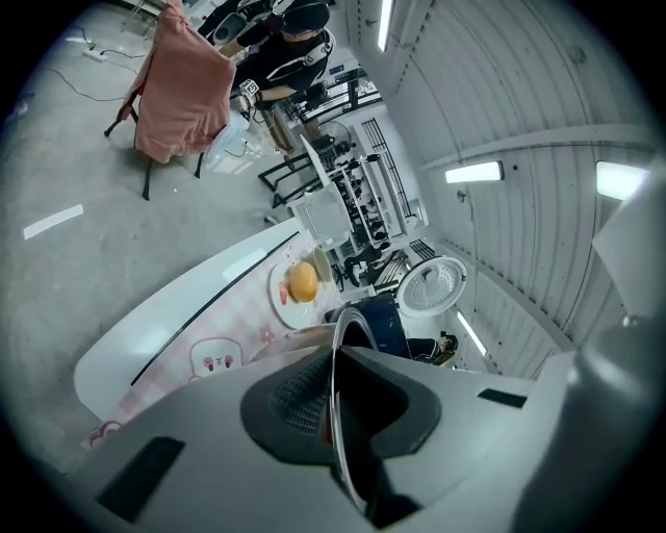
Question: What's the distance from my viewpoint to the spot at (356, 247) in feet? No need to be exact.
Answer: 12 feet.

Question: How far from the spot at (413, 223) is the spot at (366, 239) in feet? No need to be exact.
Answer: 5 feet.

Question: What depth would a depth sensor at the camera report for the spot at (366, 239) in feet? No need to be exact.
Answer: 12 feet.

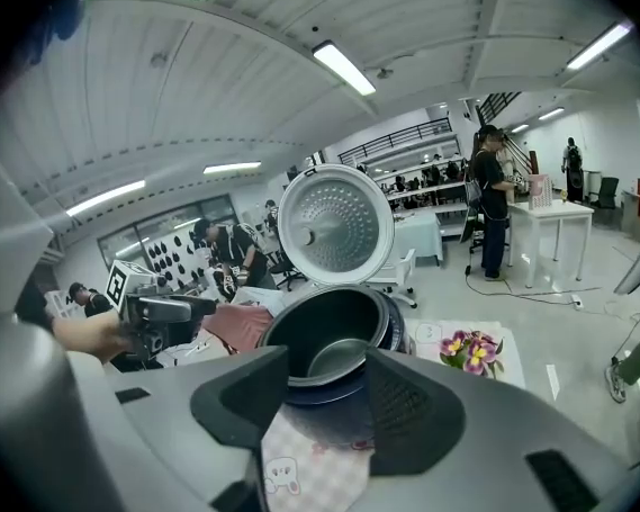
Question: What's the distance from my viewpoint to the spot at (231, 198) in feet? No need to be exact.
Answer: 14 feet.

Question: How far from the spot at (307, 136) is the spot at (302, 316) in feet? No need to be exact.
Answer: 14 feet.

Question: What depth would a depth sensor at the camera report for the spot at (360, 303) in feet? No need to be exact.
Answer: 1 foot.

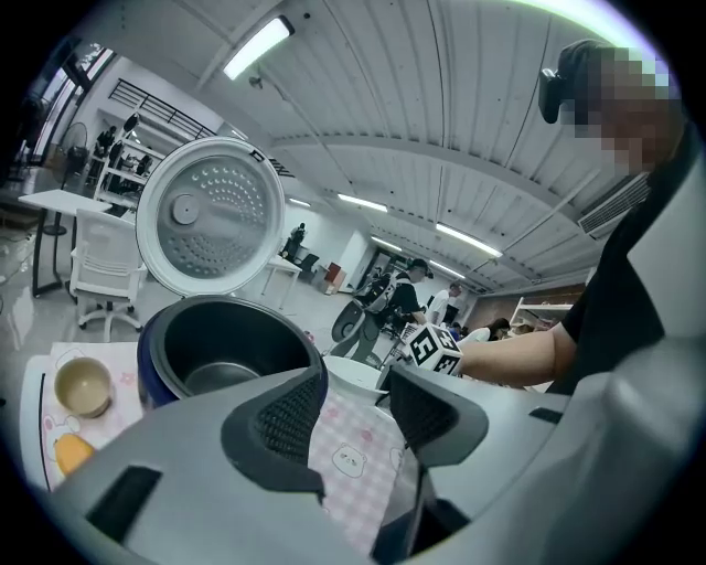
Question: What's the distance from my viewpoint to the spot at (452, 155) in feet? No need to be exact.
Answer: 5 feet.

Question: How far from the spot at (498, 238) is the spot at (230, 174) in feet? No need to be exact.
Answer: 12 feet.

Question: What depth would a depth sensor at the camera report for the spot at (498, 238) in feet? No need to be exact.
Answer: 8 feet.

